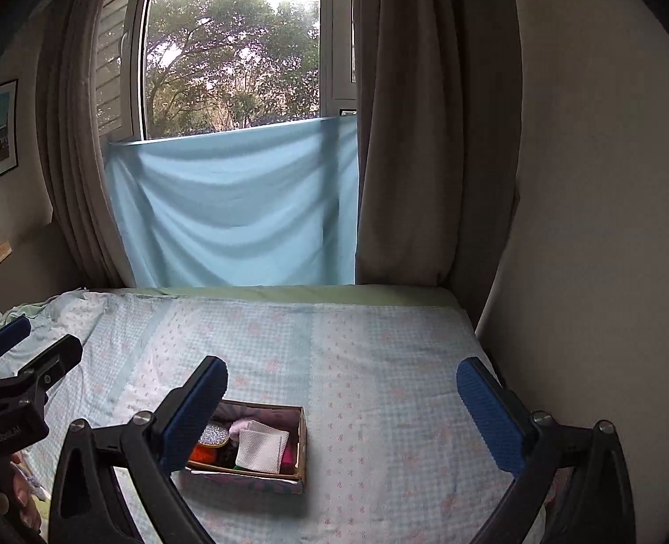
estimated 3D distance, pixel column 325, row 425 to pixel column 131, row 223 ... 132.3 cm.
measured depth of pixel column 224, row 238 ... 117.0 cm.
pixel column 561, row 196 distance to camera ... 54.1 cm.
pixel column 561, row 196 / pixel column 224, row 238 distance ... 129.8 cm.
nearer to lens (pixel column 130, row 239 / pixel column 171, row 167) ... Pixel column 171, row 167.
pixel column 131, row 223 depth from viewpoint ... 111.1 cm.
